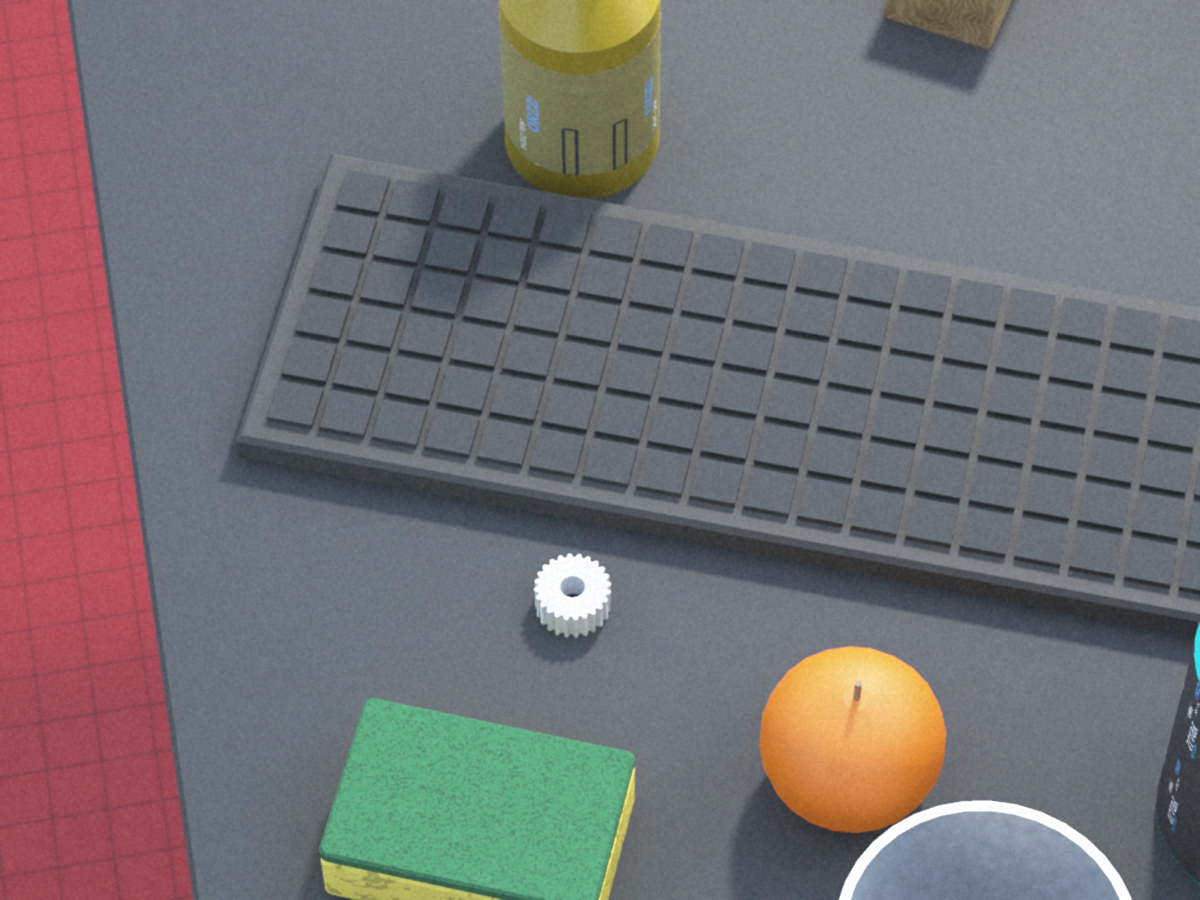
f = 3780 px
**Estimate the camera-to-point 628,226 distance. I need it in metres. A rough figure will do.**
The depth is 1.4 metres.

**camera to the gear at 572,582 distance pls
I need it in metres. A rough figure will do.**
Its depth is about 1.3 metres.

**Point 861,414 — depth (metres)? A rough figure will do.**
About 1.3 metres from the camera.

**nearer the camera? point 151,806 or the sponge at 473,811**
The closer one is the sponge at 473,811.

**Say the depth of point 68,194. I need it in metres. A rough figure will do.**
Around 2.6 metres.

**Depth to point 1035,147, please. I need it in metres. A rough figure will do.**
Maybe 1.4 metres.

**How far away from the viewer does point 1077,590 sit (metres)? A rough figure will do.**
I'd estimate 1.3 metres.

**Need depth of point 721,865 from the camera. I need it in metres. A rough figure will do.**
1.3 metres or so.

